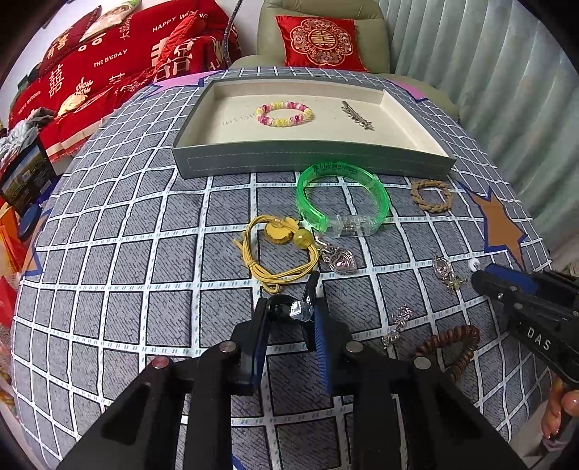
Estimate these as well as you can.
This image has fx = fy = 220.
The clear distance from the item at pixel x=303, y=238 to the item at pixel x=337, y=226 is 0.9 centimeters.
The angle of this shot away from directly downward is 34°.
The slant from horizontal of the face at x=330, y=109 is 1°.
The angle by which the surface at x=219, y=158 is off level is 89°.
